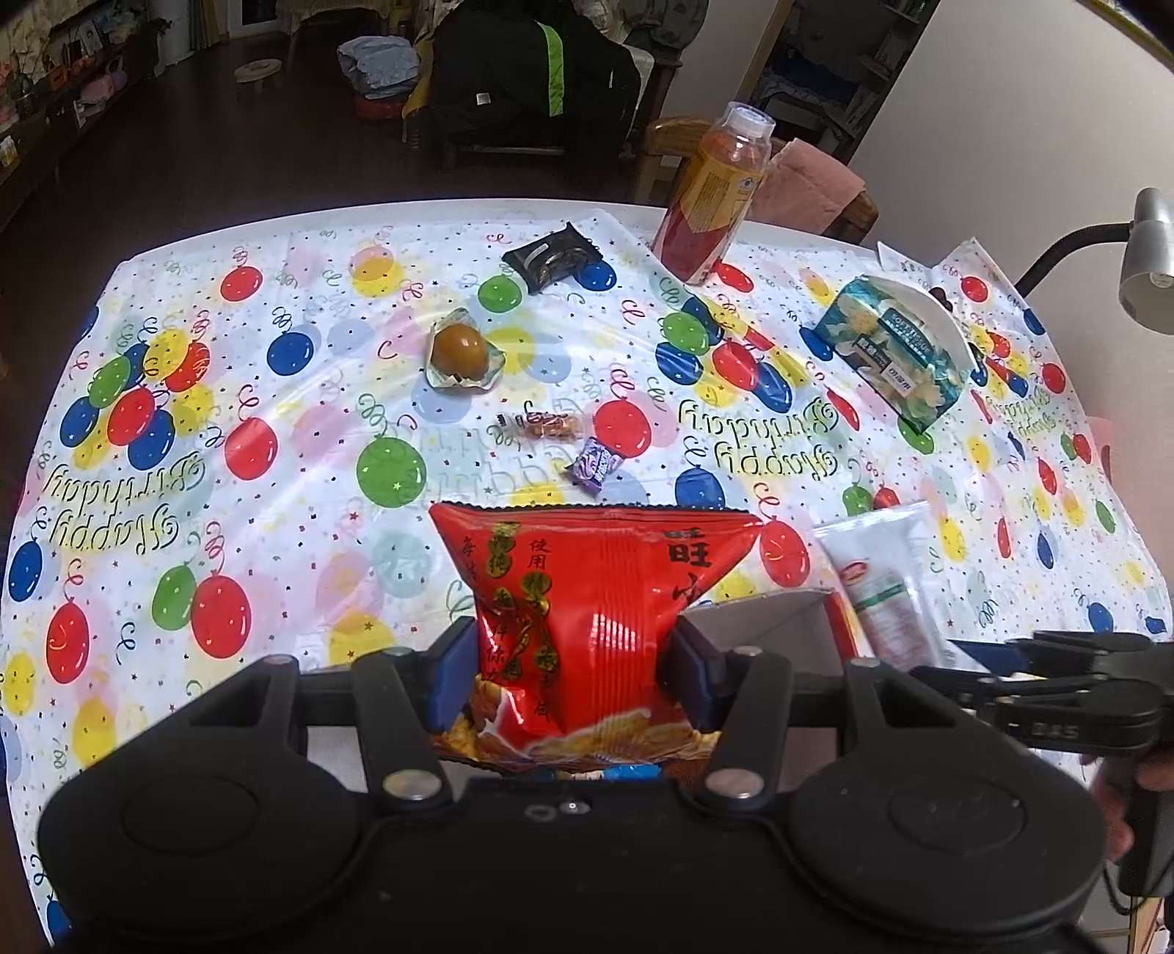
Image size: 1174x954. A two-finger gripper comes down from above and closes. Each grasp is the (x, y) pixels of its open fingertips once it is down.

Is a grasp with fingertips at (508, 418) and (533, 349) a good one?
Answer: No

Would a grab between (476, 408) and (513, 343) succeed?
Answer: No

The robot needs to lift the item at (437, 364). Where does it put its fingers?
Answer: [[414, 360], [518, 367]]

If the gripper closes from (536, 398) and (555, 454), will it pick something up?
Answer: Yes

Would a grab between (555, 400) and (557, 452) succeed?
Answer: Yes

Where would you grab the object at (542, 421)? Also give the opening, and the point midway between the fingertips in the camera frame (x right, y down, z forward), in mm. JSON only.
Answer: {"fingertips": [[550, 407], [560, 450]], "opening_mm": 37, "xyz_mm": [-15, -49, 377]}

